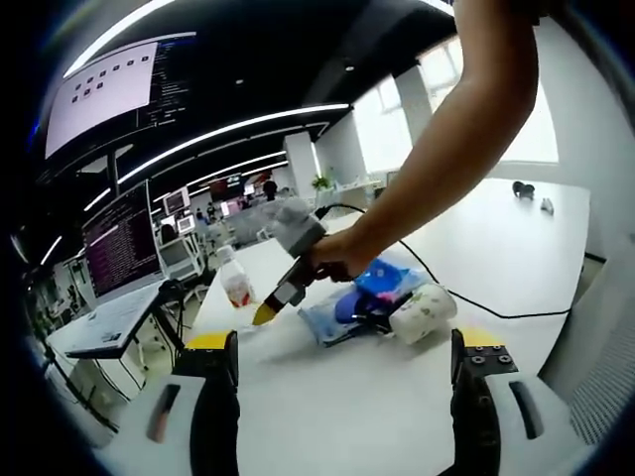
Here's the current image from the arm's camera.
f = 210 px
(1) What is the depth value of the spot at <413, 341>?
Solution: 254 mm
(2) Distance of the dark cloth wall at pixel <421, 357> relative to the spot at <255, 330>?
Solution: not visible
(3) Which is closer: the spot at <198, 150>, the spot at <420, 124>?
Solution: the spot at <420, 124>
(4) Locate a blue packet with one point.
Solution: <342, 312>
